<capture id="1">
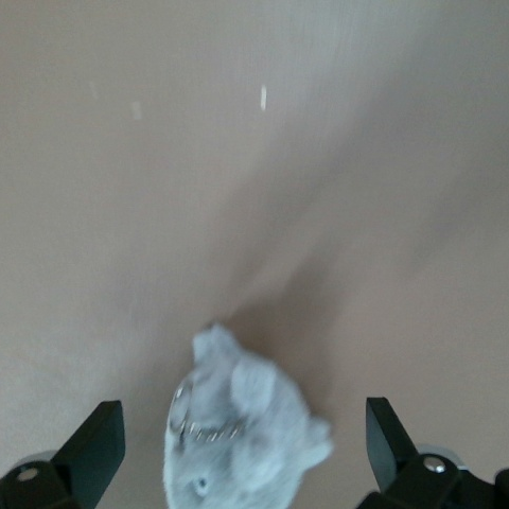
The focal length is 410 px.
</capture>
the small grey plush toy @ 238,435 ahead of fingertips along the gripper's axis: 1.5 inches.
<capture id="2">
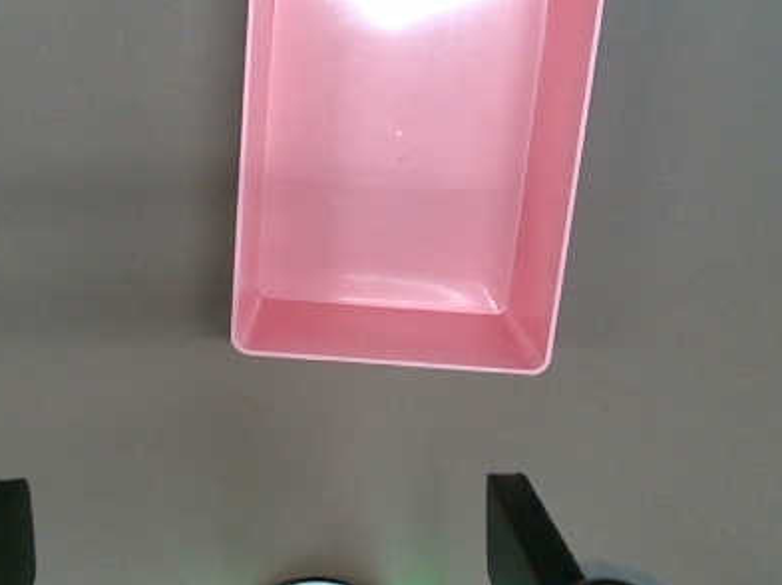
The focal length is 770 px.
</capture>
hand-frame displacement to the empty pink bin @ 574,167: 8.1 inches to the right; 1.7 inches up; 15.7 inches forward.
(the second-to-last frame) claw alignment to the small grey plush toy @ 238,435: 0.3 inches to the left; 1.4 inches down.
